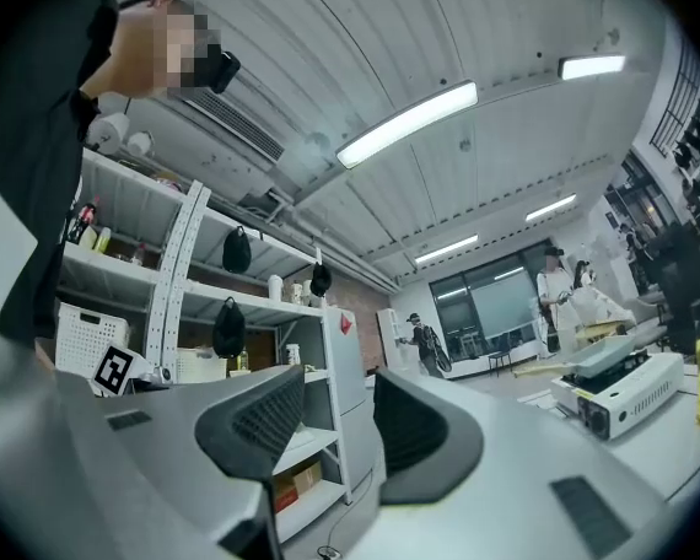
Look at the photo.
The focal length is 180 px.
depth of pixel <408, 113> = 1.03 meters
pixel <209, 321> depth value = 1.14 meters
camera distance pixel <380, 240> minus the shelving at <193, 322> = 2.14 meters
pixel <477, 321> → the shelving at <193, 322> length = 5.30 meters
depth to pixel <477, 321> = 4.10 meters
larger camera distance pixel <224, 187> or pixel <254, 140> = pixel <224, 187>
